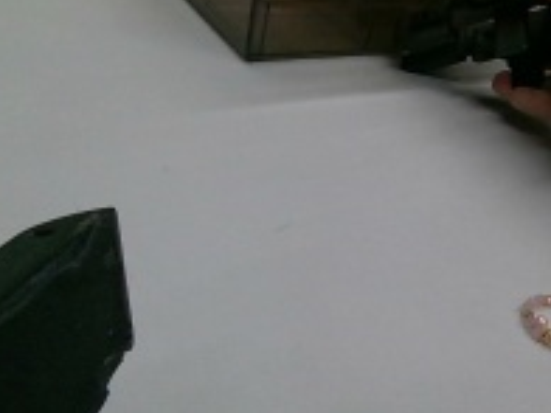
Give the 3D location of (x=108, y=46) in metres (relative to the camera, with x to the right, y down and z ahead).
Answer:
(-0.081, -0.079, 0.324)

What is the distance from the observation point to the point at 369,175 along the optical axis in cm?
27.6

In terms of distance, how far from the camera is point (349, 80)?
34.8cm

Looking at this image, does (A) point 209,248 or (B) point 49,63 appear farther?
(B) point 49,63

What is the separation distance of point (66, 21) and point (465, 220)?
0.226 metres

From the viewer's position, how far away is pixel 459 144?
0.314 meters

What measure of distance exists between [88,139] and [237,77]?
94 mm

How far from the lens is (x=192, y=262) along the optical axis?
21.4 centimetres

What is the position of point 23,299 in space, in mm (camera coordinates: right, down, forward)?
(-26, 10, 70)

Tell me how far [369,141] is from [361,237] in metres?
0.074

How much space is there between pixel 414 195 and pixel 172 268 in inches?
4.53

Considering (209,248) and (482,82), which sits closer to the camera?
(209,248)

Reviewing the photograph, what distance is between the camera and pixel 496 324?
0.213 meters

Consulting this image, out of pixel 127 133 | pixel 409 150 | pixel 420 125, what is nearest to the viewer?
pixel 127 133

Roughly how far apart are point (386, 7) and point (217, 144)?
0.508 feet

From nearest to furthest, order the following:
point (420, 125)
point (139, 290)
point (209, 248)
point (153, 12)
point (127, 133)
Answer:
point (139, 290) < point (209, 248) < point (127, 133) < point (420, 125) < point (153, 12)

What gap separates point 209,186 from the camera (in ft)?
0.814

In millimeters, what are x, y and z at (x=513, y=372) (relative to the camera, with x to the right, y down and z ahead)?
(81, 57, 197)

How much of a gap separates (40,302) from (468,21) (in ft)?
1.016

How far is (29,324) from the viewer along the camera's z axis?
0.070 meters

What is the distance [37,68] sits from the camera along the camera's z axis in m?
0.294

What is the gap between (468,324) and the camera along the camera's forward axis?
0.211 m

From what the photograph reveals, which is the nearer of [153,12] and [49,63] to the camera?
[49,63]
